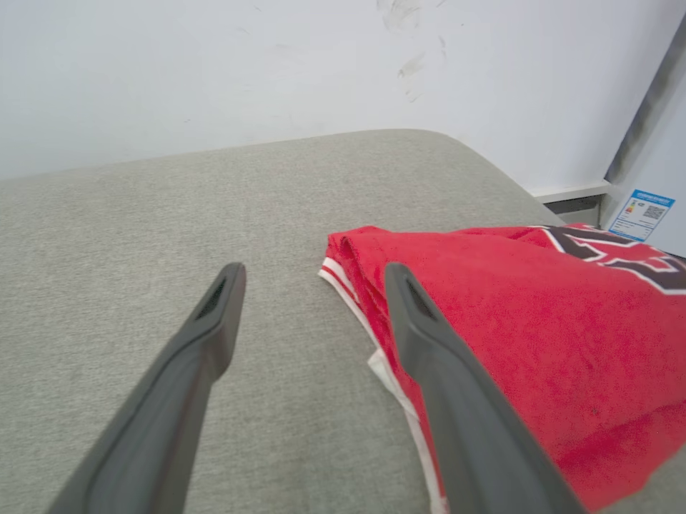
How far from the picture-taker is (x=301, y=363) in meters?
0.183

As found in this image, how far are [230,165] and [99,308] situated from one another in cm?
20.0

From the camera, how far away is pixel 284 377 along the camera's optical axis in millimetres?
176

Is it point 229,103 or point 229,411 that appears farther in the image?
point 229,103

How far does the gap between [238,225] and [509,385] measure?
0.203 m

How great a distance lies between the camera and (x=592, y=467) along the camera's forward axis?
0.145 meters

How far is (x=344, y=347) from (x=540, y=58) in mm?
672

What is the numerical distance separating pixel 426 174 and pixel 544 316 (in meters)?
0.202

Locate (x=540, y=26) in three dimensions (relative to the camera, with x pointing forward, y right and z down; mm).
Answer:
(580, 321, -377)

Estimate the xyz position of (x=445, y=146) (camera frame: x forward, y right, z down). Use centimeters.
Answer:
(40.4, 11.5, -12.5)

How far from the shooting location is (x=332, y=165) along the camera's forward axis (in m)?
0.345

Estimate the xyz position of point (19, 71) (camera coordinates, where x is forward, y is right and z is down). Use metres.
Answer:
(0.423, -0.449, -0.259)

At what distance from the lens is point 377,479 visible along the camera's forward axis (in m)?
0.149

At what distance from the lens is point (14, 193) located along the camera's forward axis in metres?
0.310

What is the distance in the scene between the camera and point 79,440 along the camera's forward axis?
146 mm

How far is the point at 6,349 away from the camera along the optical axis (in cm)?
17.3

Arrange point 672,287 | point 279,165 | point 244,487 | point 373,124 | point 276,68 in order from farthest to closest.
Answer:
point 373,124, point 276,68, point 279,165, point 672,287, point 244,487

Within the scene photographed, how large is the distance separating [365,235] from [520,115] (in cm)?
62.6

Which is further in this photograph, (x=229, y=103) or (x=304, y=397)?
(x=229, y=103)

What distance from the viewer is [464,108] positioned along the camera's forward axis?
0.641 metres

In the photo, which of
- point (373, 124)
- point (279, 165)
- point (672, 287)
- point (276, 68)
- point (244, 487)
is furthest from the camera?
point (373, 124)

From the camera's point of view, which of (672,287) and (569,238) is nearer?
(672,287)

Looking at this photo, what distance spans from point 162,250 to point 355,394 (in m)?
0.166
